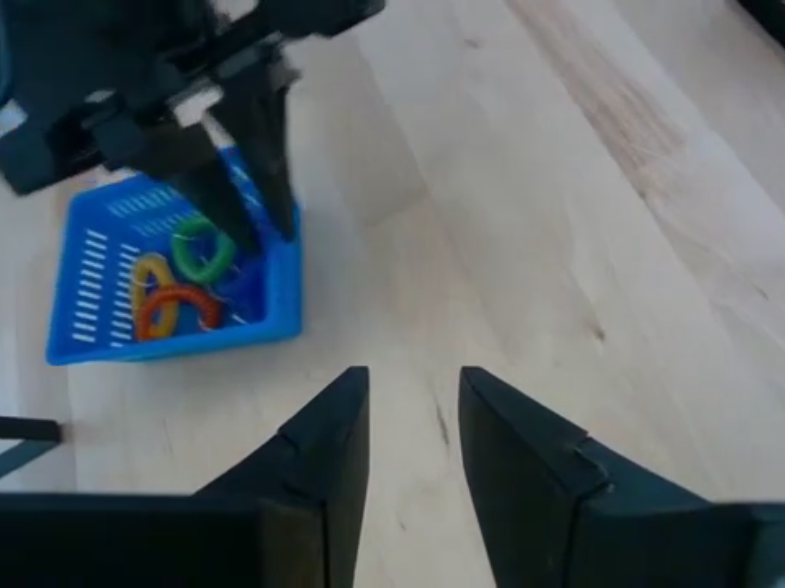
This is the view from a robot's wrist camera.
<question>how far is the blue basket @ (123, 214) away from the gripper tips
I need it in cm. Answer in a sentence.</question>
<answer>Distance from the claw tips to the blue basket is estimated at 30.6 cm.</answer>
